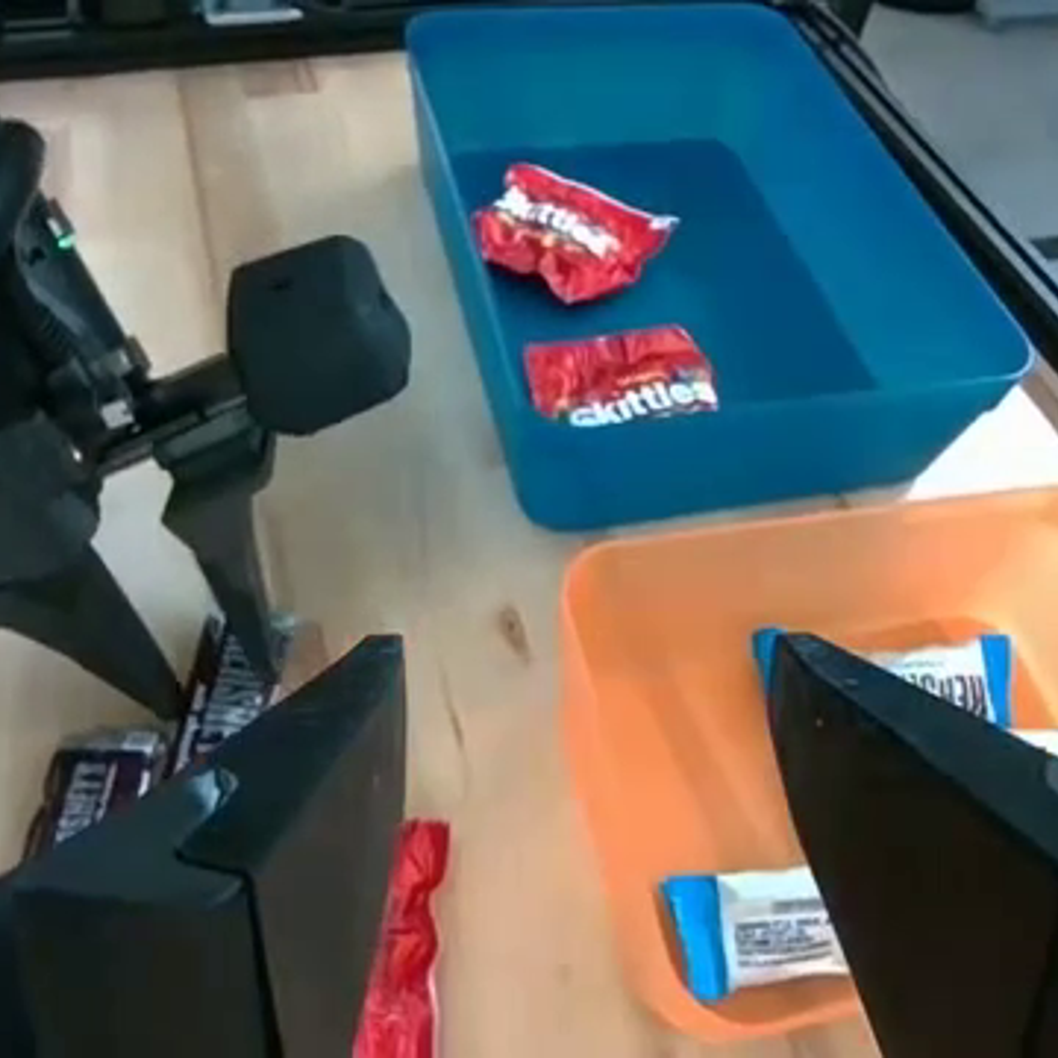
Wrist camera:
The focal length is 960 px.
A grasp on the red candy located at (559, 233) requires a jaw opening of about 3 in.
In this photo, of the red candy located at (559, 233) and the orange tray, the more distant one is the red candy.
